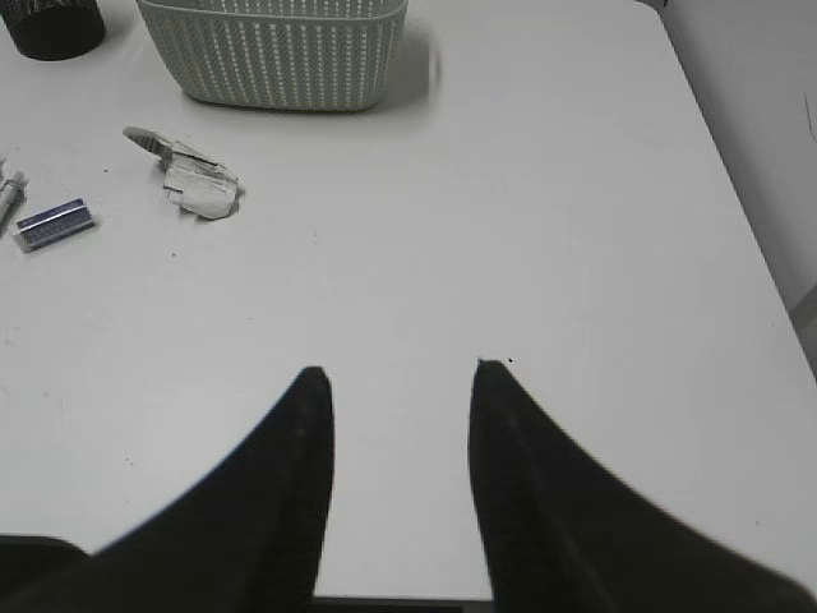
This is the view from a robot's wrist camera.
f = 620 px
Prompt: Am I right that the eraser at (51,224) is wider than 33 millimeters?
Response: No.

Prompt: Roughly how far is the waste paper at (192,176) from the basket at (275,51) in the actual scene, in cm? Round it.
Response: About 11 centimeters.

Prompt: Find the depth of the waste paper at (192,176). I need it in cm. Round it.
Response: About 45 centimeters.

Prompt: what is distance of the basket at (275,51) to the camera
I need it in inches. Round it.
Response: About 18 inches.

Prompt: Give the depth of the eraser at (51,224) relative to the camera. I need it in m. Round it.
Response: About 0.41 meters.

